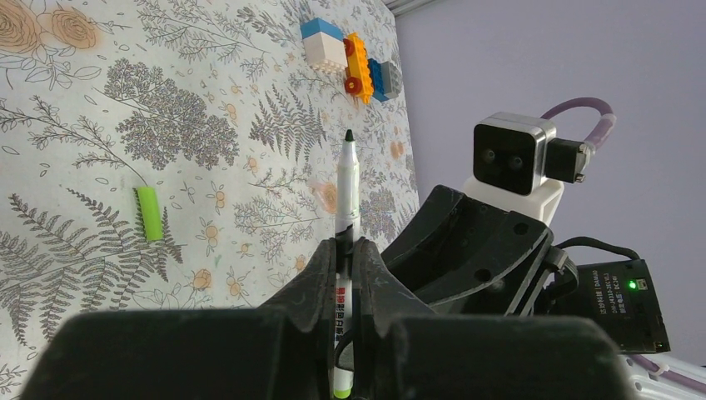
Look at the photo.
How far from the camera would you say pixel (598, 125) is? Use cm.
It's 22.7 cm away.

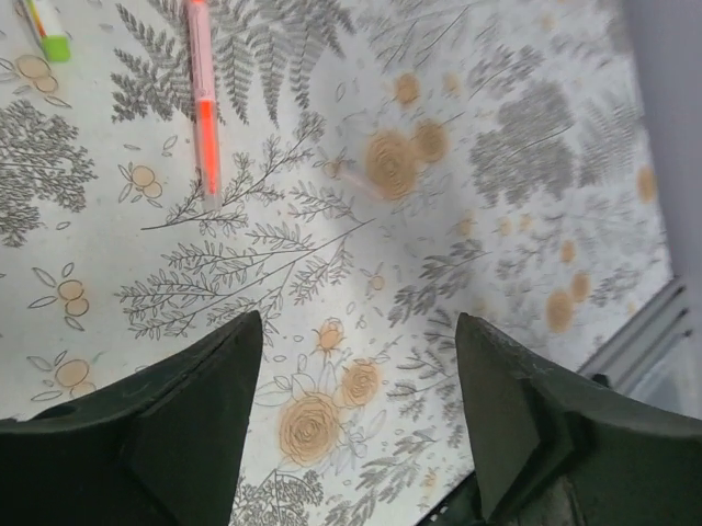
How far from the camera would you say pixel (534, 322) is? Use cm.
It's 39.8 cm away.

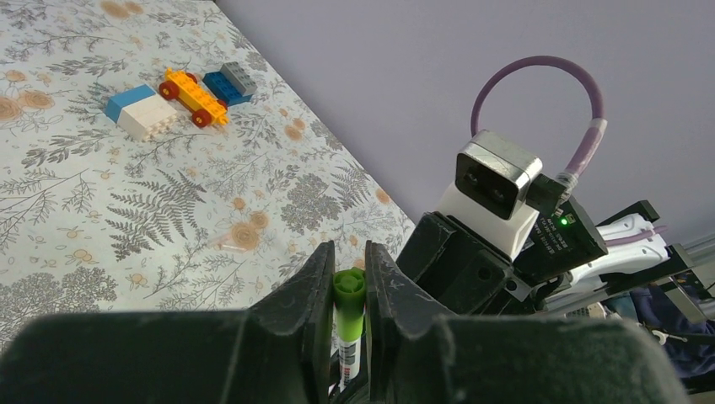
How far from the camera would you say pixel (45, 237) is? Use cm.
It's 37.1 cm away.

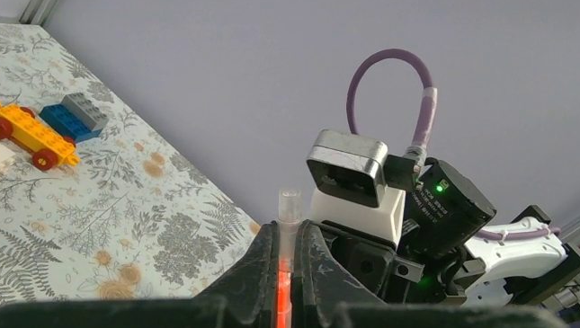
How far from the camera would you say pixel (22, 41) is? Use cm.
It's 69.1 cm away.

